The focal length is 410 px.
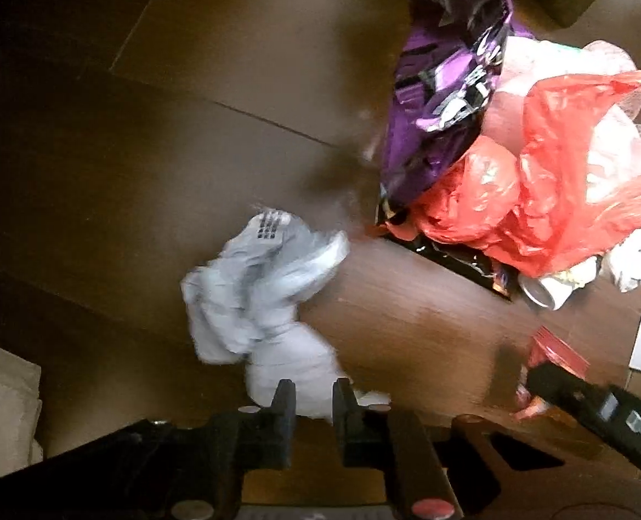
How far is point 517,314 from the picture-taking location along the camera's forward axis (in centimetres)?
29.0

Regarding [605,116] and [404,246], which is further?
[404,246]

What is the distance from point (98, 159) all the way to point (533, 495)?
0.853 feet

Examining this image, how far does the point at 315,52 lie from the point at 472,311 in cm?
21.0

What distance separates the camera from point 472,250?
27.0 cm

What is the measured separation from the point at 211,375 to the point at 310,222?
11.1cm

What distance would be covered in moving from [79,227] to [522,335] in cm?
32.2

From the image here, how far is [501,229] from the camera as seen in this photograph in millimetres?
226

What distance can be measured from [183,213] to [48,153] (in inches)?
4.01

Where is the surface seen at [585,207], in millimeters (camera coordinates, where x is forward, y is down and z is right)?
(184, -30, 139)

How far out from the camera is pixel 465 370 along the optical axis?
282 millimetres

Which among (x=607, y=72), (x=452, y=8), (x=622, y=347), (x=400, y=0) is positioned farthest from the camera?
(x=622, y=347)

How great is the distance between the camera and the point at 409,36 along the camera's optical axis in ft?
0.872

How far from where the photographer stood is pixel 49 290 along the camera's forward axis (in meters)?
0.215

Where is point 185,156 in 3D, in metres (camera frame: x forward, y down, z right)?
(0.235, -0.063, -0.080)

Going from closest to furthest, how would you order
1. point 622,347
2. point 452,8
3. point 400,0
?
point 452,8 → point 400,0 → point 622,347

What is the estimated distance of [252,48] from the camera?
243 mm

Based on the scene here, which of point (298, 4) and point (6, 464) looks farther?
point (298, 4)

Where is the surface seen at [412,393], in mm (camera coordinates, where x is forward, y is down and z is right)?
(273, 92, 65)

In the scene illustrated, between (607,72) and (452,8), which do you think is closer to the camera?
(607,72)

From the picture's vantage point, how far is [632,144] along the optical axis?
17.4 cm

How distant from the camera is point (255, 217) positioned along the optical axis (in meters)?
0.240

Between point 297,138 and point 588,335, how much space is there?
0.980 ft
